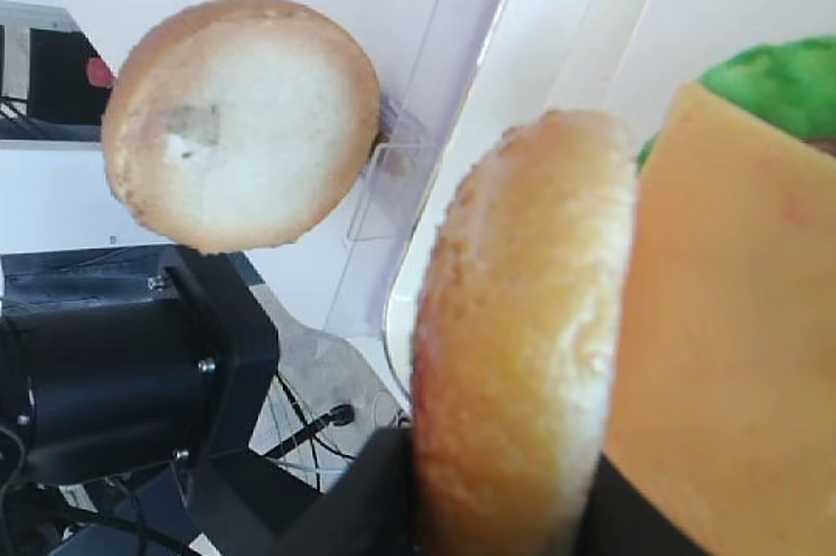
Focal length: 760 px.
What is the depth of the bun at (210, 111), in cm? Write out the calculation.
True size ≈ 9.2 cm
Opposite edges: (120, 77), (359, 169)
Size in the image = √((359 - 120)² + (169 - 77)²) = 256 px
Depth = focal length × true size / size in the image = 760 × 9.2 / 256 = 27.3 cm
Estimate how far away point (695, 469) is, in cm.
15.8
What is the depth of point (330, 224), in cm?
34.6
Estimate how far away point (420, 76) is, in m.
0.247
